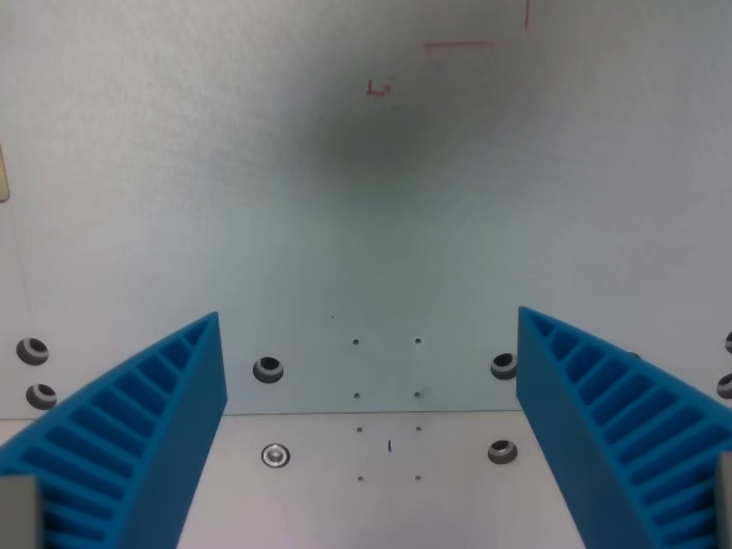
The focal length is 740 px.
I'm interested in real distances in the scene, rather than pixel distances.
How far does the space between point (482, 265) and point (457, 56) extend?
0.379 feet

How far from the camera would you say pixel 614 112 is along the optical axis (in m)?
0.38

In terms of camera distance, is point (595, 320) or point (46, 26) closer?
point (46, 26)

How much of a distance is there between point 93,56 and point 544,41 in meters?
0.21

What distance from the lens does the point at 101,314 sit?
0.42m

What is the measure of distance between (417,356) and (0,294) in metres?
0.24

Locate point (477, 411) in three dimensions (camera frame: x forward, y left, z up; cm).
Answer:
(46.5, -7.0, -8.6)

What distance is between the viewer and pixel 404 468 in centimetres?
48.3

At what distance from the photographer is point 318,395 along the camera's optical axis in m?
0.46

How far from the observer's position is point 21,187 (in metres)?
0.39

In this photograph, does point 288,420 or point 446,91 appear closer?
point 446,91

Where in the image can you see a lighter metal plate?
(334, 489)

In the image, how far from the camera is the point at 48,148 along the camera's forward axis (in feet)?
1.24

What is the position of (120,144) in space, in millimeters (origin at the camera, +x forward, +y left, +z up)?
(377, 124, 65)

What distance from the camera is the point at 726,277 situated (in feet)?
1.38

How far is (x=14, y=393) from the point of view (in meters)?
0.45

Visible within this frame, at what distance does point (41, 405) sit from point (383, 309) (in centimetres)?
21.6
